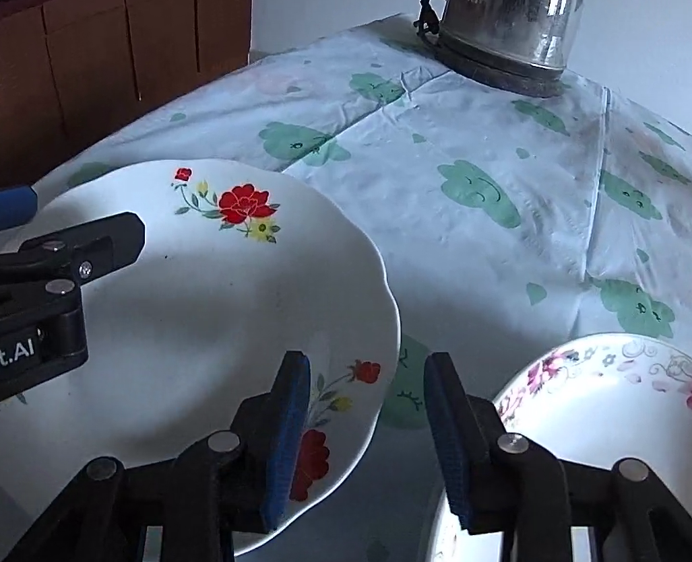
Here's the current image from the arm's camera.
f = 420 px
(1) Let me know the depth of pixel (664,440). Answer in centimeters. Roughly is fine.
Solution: Approximately 13 cm
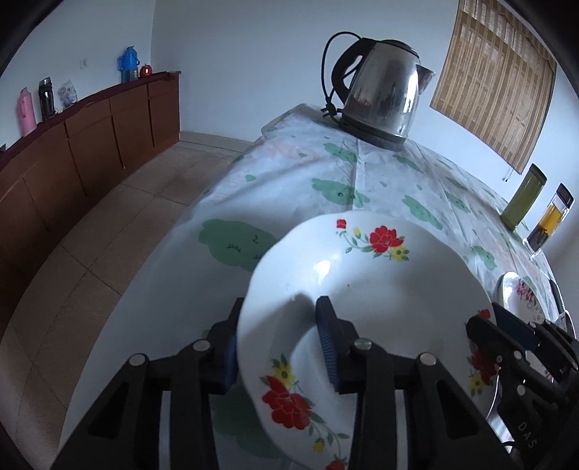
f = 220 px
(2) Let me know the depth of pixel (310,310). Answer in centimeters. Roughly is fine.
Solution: Approximately 13 cm
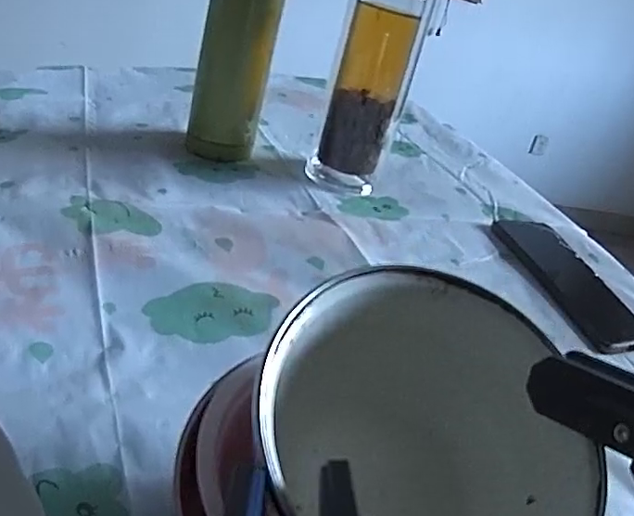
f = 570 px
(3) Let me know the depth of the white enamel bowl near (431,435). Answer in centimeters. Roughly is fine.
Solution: Approximately 17 cm
